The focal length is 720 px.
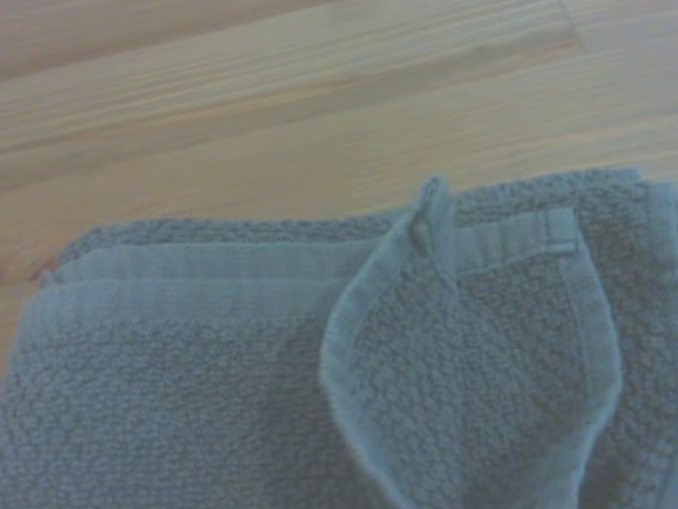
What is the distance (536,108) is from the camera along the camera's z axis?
0.263m

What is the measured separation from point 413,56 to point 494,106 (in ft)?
0.131

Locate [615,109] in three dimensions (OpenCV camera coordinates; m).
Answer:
(0.098, -0.052, 0.258)

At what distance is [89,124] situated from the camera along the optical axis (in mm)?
291

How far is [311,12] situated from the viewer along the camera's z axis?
0.303 metres

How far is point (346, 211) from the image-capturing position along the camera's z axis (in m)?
0.254

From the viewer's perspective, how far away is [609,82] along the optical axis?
10.38 inches

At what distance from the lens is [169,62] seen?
301 millimetres

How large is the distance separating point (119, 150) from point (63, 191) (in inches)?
1.02

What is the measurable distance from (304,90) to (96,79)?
89 millimetres

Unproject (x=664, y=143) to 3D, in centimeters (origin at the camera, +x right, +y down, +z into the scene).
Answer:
(11.1, -3.8, 24.8)

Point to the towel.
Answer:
[262, 421]

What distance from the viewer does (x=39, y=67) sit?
0.310 meters

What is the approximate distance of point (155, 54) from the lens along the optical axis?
30.4 centimetres

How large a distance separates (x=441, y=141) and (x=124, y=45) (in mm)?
145
